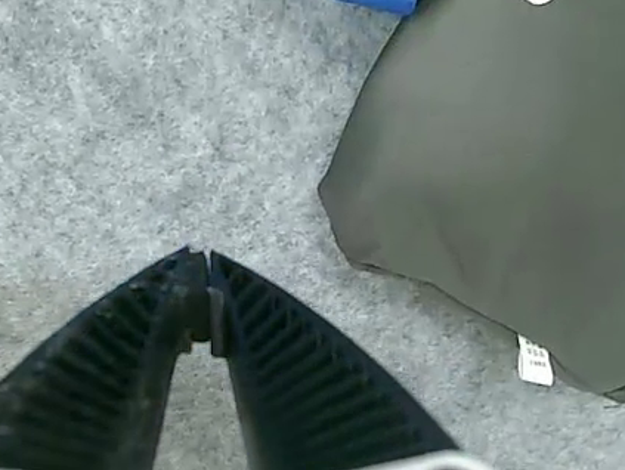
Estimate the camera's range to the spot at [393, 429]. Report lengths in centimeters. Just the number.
9.2
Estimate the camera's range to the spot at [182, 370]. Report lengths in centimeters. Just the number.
25.0
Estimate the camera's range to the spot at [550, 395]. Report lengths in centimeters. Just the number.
29.9
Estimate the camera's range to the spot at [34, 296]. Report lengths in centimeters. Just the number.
22.3
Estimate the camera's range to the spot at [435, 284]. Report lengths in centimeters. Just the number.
21.6
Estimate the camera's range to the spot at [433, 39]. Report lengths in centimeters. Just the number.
20.2
